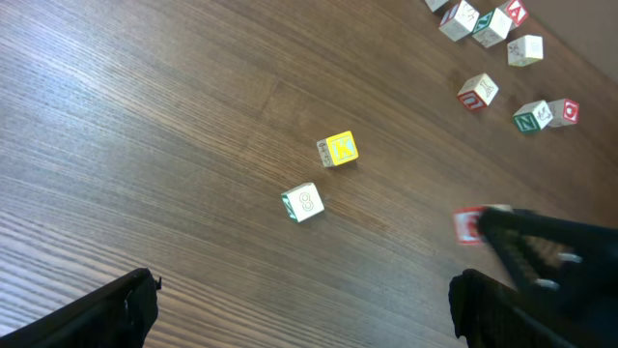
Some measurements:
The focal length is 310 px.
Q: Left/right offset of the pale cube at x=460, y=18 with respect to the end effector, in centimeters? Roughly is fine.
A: right 18
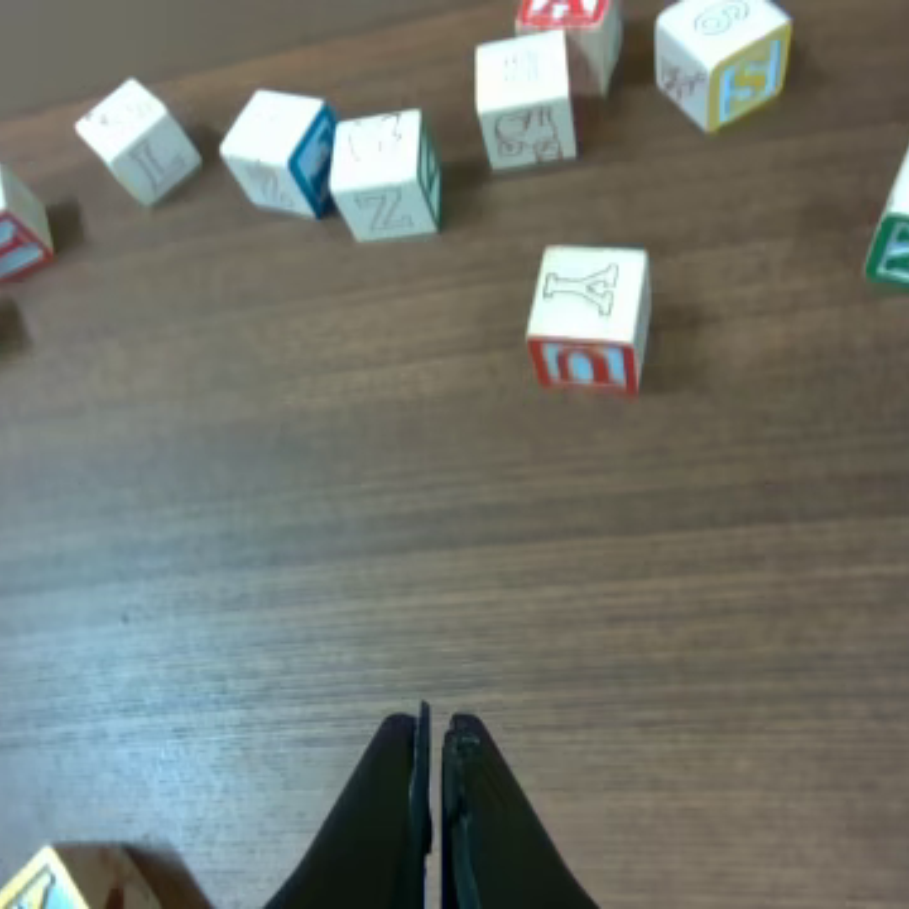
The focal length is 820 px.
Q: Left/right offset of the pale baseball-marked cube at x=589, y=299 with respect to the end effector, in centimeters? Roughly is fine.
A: right 4
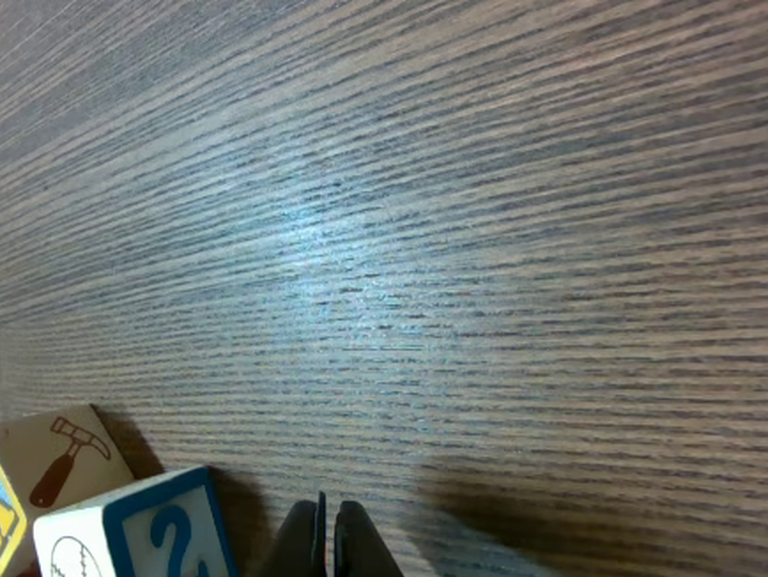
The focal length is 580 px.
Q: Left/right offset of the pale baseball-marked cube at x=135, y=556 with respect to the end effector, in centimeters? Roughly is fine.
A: left 4
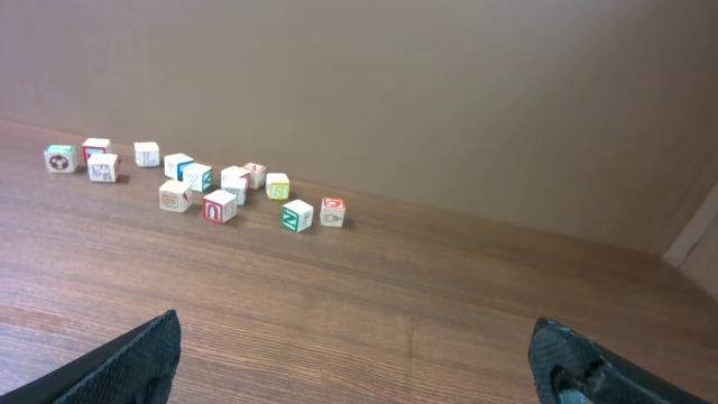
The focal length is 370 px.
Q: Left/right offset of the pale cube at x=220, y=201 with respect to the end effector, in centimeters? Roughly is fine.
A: left 17
